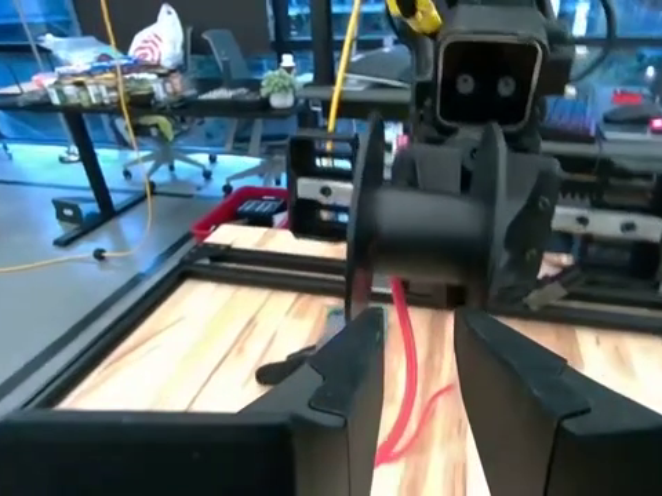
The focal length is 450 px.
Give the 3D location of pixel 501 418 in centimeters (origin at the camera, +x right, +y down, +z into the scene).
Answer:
(2.9, 2.9, 7.4)

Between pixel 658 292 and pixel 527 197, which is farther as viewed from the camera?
pixel 658 292

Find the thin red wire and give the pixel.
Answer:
[408,372]

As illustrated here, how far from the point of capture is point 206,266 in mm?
716

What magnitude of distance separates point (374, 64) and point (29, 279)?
2.217 meters

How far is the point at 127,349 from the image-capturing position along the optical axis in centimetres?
58.6

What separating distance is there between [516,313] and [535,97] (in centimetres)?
42.7

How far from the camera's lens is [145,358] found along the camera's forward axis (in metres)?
0.567

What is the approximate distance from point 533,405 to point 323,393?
0.030 meters

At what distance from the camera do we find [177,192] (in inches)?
129.26

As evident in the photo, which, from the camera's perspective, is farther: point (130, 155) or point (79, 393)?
point (130, 155)

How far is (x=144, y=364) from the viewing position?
557mm

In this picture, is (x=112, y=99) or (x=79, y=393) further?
(x=112, y=99)

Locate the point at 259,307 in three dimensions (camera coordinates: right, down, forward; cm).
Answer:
(-9.8, 8.4, 63.8)

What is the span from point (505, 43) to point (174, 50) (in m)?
3.411

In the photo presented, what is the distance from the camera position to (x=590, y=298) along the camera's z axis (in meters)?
0.565

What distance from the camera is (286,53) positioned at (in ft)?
10.910

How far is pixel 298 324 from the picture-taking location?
1.968 feet
